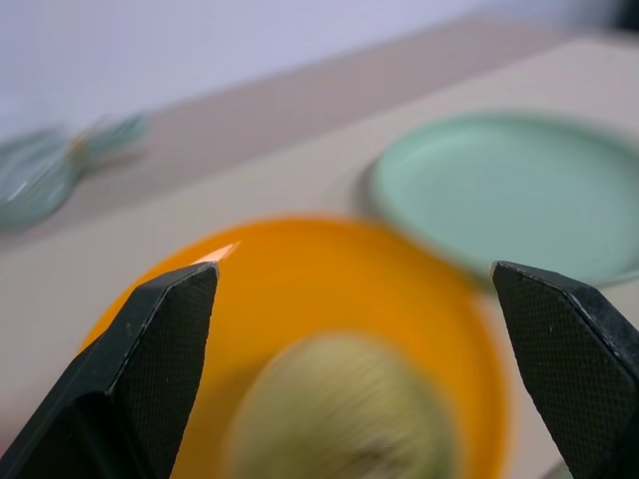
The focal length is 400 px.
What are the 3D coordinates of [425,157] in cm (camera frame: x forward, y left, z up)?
(32.0, -8.7, 6.8)

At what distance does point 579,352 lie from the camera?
0.07 m

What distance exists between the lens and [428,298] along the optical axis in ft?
0.69

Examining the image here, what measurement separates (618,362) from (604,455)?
0.02 meters

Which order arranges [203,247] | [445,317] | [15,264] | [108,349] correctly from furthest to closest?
[15,264] → [203,247] → [445,317] → [108,349]

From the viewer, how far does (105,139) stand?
0.38m

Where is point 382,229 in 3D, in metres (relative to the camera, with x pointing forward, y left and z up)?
(0.242, -0.039, 0.007)

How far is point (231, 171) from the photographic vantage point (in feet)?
1.17

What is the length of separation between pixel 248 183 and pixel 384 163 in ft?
0.38

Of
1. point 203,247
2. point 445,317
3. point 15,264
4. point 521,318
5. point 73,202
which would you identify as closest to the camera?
point 521,318

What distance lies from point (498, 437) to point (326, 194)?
0.681 feet

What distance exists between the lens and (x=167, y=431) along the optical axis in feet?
0.23

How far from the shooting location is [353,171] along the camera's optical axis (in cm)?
33.0

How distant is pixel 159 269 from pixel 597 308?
8.29 inches

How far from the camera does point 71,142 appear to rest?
38.3cm

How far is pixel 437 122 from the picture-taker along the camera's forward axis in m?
0.35

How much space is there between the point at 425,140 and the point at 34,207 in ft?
1.13

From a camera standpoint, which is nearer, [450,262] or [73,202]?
[450,262]

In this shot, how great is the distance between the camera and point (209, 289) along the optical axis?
0.317 feet

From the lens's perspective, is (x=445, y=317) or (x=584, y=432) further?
(x=445, y=317)

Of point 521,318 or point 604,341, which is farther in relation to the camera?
point 521,318

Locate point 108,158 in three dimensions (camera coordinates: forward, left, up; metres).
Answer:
(0.405, 0.219, 0.086)
